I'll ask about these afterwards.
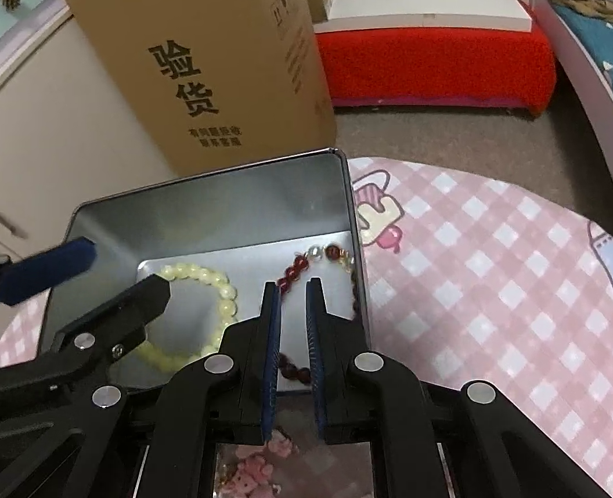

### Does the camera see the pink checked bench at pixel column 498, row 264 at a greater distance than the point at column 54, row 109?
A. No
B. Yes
A. No

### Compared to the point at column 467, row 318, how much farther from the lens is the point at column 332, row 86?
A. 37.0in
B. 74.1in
A. 37.0in

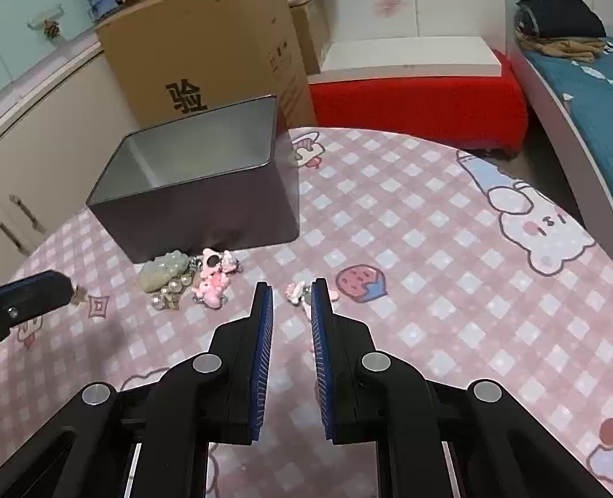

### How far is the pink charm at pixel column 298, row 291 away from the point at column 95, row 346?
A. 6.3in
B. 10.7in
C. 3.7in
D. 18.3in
A. 6.3in

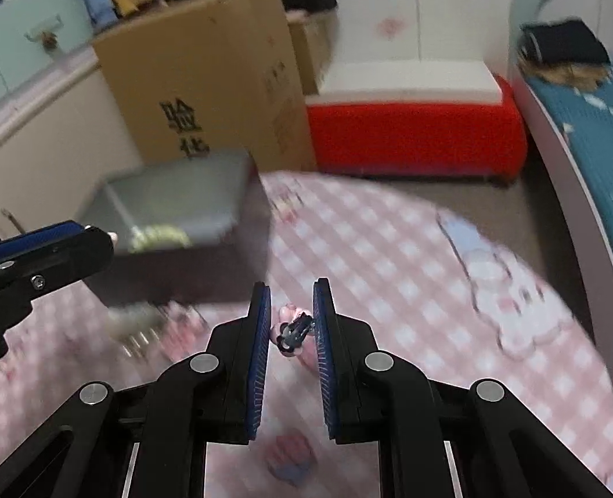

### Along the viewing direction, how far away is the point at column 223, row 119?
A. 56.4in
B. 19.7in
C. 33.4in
C. 33.4in

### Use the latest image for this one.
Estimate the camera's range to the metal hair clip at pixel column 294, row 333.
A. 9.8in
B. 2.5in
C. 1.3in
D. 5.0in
D. 5.0in

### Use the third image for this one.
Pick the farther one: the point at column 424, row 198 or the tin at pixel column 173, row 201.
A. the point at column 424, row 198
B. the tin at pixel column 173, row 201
A. the point at column 424, row 198

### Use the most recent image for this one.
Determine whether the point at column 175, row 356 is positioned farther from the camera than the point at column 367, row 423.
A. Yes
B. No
A. Yes

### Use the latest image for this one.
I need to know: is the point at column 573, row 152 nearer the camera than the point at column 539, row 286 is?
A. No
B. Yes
A. No

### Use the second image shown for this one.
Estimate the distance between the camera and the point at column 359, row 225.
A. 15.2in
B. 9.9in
B. 9.9in

